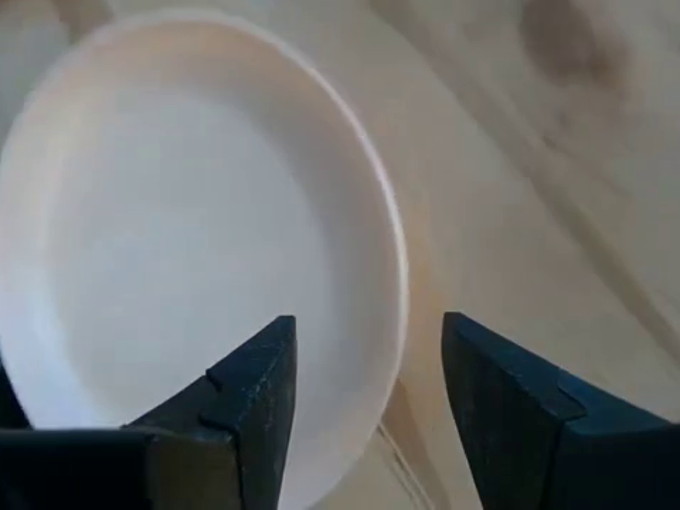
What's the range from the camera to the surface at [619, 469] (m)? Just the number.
0.051
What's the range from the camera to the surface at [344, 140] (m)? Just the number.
0.149
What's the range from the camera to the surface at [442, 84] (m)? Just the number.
0.143
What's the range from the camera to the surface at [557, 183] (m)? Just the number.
0.133
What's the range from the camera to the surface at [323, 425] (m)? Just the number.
0.155
